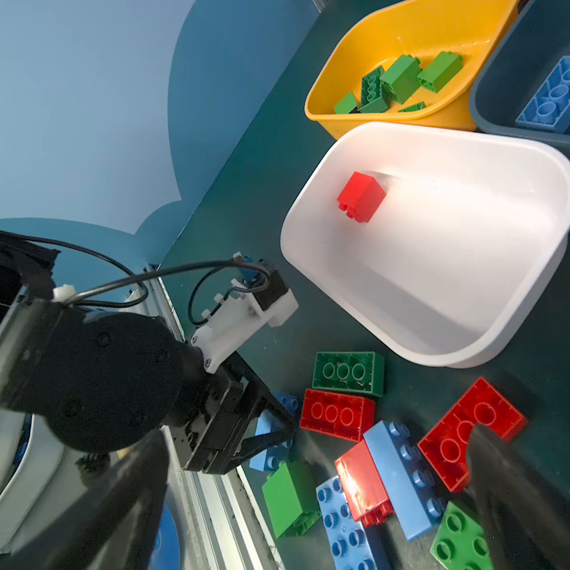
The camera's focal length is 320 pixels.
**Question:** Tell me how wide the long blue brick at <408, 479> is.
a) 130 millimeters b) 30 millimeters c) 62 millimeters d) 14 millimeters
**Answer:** b

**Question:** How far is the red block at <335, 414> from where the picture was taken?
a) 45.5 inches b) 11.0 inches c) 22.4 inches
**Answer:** b

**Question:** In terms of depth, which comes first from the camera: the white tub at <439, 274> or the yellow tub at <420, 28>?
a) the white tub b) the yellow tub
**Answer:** a

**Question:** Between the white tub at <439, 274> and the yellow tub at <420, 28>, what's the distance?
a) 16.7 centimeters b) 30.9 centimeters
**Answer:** b

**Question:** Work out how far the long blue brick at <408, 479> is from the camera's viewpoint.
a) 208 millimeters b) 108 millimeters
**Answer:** a

